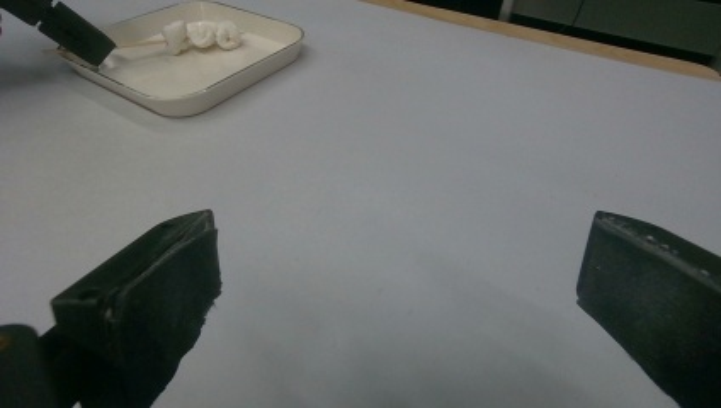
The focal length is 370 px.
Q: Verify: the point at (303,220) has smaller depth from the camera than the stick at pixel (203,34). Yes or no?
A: yes
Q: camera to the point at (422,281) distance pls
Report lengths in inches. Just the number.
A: 6.7
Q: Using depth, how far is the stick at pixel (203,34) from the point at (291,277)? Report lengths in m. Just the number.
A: 0.267
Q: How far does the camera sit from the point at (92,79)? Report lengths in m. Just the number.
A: 0.274
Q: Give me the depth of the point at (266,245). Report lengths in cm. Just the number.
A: 18.1
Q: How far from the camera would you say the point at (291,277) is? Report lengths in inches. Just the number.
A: 6.7
